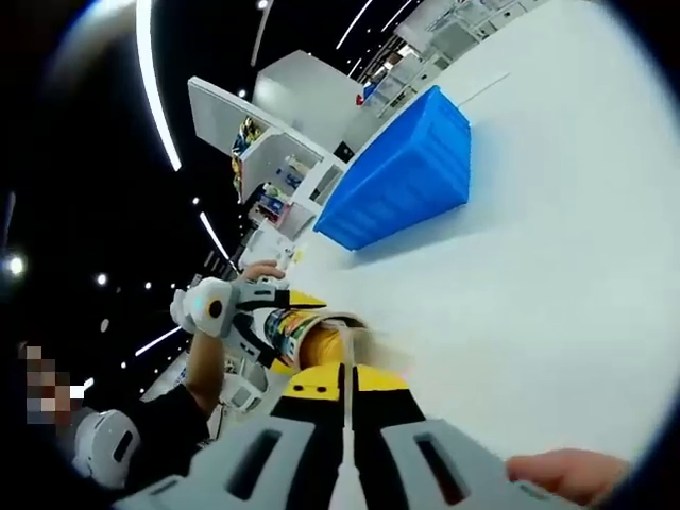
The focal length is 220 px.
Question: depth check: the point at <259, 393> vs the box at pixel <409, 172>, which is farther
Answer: The point at <259, 393>

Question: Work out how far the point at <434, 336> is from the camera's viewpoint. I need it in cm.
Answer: 13.7 cm

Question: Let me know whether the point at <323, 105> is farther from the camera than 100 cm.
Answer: Yes

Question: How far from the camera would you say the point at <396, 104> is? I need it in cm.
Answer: 216.2 cm

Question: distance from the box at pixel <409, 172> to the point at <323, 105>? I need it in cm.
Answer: 302.8 cm

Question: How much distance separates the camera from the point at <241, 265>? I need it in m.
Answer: 1.168 m

